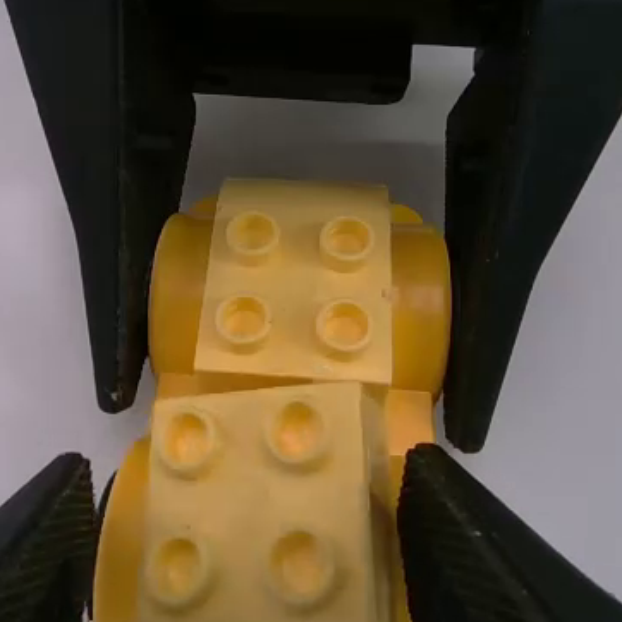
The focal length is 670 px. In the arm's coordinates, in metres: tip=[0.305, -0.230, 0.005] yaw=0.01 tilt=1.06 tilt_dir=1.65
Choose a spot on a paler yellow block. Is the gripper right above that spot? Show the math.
Paler yellow block: pixel (267, 518)
Going straight down, the gripper lands at: (248, 485)
Offset right in the image ≈ 0.003 m
Offset up in the image ≈ -0.005 m
Image right, in the arm's axes = (cos(yaw), sin(yaw)) = (cos(0.01), sin(0.01)) = (1.000, 0.010)
Image up, in the arm's axes = (-sin(yaw), cos(yaw)) = (-0.010, 1.000)
Move = offset right × image right + offset up × image up = 0.003 × (1.000, 0.010) + (-0.005) × (-0.010, 1.000) = (0.003, -0.005) m
Target = tip + move = (0.305, -0.230) + (0.003, -0.005) = (0.308, -0.235) m
Length of the move = √(0.003² + (-0.005)²) = 0.006 m
Lined up (within 0.02 m)? 0.006 < 0.02, so yes
